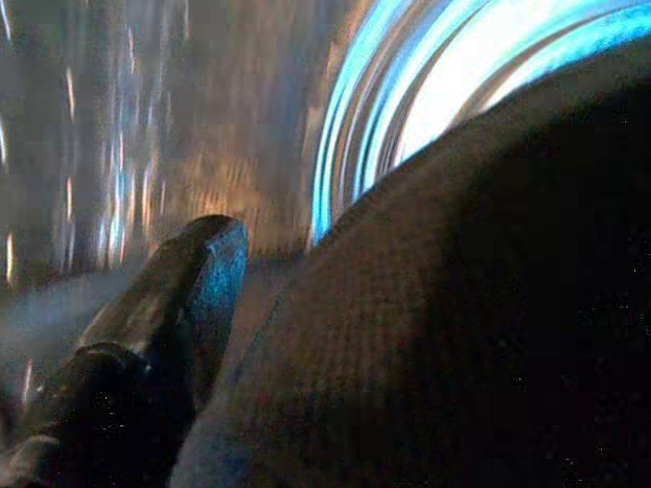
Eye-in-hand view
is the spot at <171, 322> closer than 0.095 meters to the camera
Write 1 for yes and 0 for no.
1
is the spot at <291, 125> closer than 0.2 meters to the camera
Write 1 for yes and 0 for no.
0
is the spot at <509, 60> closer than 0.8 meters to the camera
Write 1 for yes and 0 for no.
1
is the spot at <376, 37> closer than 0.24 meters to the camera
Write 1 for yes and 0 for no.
0
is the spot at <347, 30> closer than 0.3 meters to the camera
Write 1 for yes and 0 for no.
0
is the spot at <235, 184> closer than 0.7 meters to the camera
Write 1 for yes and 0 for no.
1
